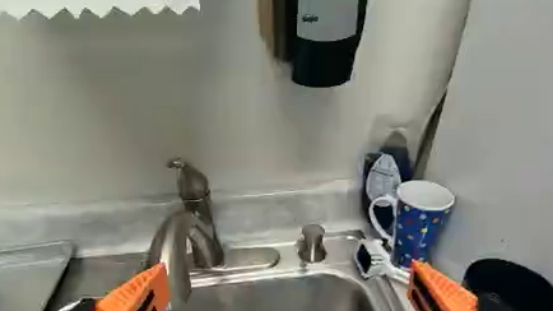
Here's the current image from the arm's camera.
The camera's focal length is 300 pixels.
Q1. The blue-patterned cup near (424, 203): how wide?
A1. 13.4 cm.

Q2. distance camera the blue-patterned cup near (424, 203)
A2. 49.9 cm.

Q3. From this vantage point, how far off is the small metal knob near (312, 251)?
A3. 57.2 cm.

